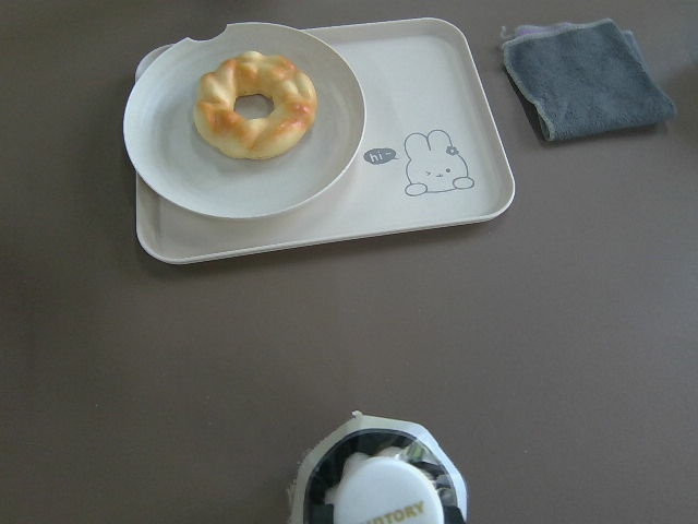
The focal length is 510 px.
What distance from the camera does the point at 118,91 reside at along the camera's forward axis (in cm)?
46.0

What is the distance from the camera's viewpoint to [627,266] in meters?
0.405

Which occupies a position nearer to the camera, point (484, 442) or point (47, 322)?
point (484, 442)

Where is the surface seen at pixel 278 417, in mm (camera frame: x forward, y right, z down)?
(355, -50, 107)

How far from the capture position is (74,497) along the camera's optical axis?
332 millimetres

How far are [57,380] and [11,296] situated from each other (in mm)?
79

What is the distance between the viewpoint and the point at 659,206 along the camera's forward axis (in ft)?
1.402

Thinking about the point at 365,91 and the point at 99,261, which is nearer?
the point at 99,261

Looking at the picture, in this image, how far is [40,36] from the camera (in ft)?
1.584

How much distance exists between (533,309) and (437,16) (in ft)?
1.013

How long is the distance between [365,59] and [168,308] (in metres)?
0.290

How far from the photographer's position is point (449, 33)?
19.23 inches

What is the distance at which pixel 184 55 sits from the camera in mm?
450

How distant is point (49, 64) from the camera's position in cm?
47.0

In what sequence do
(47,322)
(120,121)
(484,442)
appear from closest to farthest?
(484,442) → (47,322) → (120,121)

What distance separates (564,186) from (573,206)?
20mm

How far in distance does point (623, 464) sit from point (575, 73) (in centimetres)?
34.0

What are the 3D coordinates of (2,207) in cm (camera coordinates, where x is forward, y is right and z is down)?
(41.2, -28.3, -4.6)

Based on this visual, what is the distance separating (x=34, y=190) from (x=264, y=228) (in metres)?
0.196

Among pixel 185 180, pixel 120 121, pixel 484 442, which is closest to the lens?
pixel 484 442

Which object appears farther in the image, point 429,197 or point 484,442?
point 429,197

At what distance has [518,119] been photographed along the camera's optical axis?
45.9 cm

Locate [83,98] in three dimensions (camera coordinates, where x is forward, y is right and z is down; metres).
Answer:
(0.456, -0.240, -0.150)
